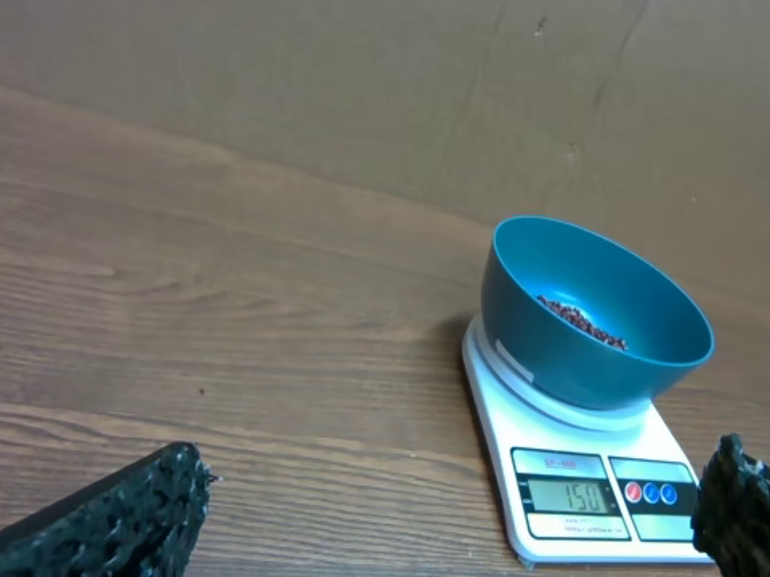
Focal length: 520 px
If a printed copy of the photo were rotated by 180 degrees twice, where would the white scale at <597, 481> be, left or right?
right

If an object sitting exactly at the photo's centre swapped places with the display, which way would that object move, left or right?
right

Which side should I shove the display from, right or left, so it slides out of the frame across the more distant side edge?
right

